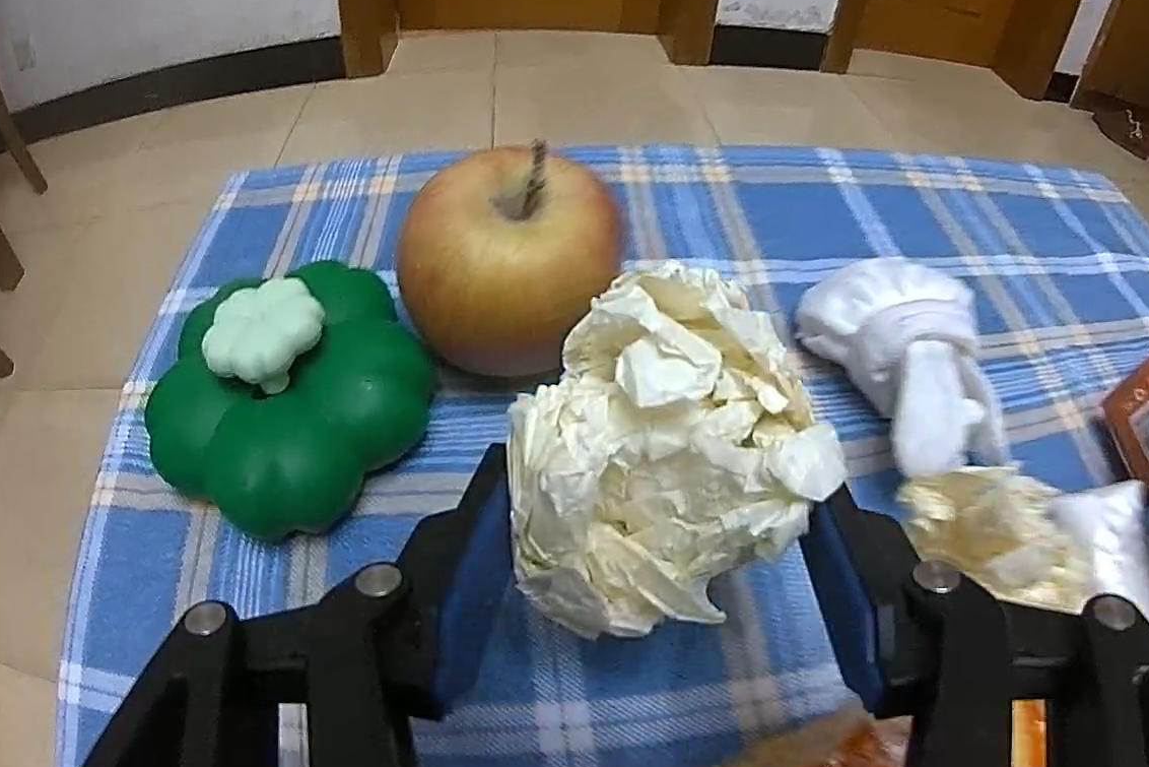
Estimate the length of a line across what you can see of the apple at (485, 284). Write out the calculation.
Actual size ≈ 6.9 cm
Opposite edges: (439, 358), (565, 158)
Apparent size = √((565 - 439)² + (358 - 158)²) = 236 px
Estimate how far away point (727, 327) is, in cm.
10.9
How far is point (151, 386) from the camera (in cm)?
16.5
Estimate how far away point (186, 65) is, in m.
1.24
